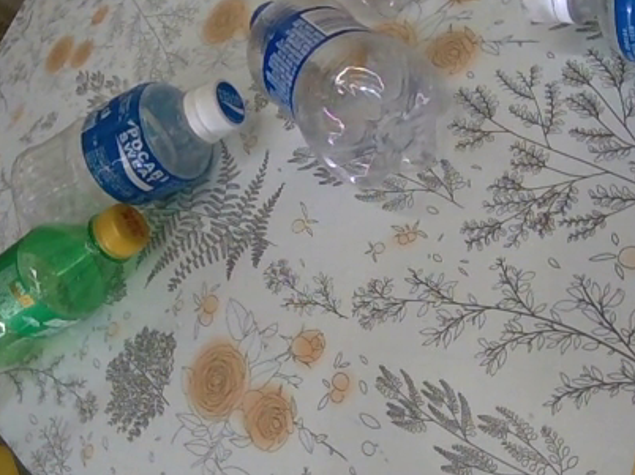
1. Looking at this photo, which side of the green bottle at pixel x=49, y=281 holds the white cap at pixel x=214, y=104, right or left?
right
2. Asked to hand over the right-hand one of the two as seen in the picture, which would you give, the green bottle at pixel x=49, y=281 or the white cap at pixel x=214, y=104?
the white cap
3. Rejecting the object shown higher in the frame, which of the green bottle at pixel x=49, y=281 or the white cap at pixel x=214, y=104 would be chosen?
the green bottle
